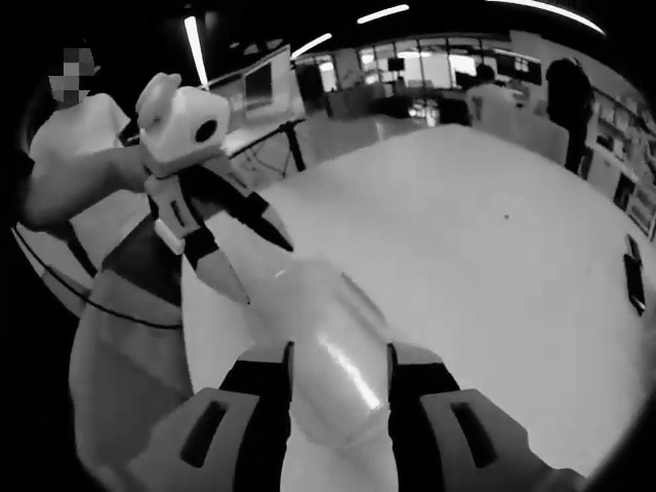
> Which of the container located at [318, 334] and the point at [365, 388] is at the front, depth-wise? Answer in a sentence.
Of the point at [365, 388] and the container located at [318, 334], the one nearer the lens is the point at [365, 388].
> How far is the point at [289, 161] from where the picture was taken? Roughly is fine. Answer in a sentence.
Seen from the camera, the point at [289, 161] lies at a depth of 925 mm.
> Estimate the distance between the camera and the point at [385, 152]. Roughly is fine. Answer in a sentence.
The point at [385, 152] appears at a camera distance of 601 mm.
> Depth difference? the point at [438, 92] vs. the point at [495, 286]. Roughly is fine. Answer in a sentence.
The difference in camera distance, the point at [438, 92] minus the point at [495, 286], is 3038 mm.
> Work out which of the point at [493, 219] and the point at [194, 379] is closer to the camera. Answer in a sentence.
When the point at [493, 219] and the point at [194, 379] are compared by distance to the camera, the closer is the point at [194, 379].
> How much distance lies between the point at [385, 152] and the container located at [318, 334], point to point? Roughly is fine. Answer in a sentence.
distance from the point at [385, 152] to the container located at [318, 334] is roughly 558 mm
